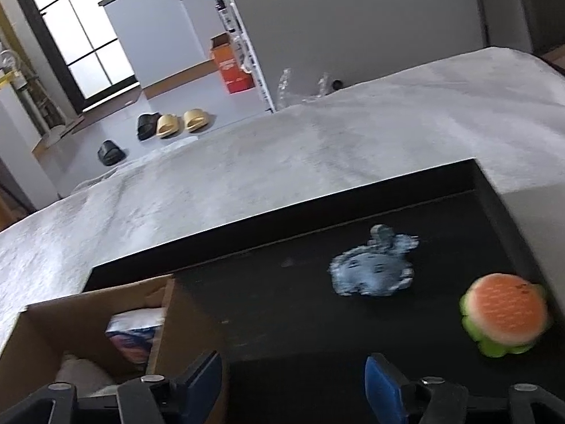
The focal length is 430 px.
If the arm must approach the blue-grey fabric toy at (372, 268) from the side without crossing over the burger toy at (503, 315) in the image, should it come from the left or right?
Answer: Left
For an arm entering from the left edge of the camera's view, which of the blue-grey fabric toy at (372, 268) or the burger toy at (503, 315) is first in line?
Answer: The blue-grey fabric toy
